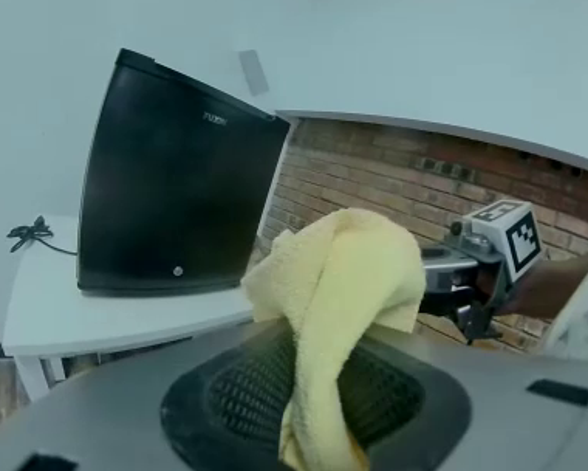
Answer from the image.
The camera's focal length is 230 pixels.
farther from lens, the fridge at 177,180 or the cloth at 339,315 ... the fridge
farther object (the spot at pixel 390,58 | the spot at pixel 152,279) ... the spot at pixel 390,58
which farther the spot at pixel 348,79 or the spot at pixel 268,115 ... the spot at pixel 348,79
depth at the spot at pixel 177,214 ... 459 mm
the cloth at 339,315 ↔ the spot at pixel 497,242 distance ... 204 mm
